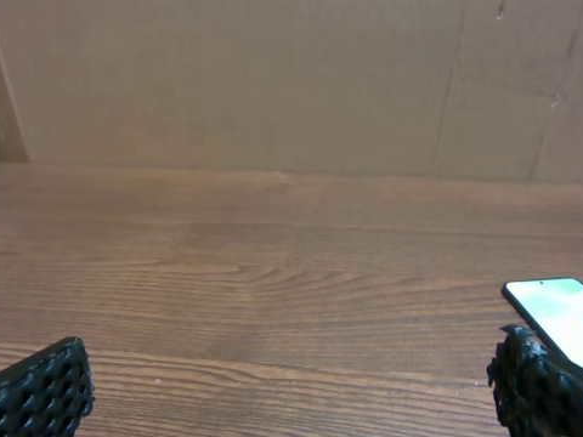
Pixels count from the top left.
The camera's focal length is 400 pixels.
**how far till the fingertips are even with the phone at (579, 327)
No need to be exact.**
179 millimeters from the fingertips.

**What's the horizontal offset of the phone at (579, 327) from the tool tip in this view? No need to be exact.**
About 246 millimeters to the right, I think.

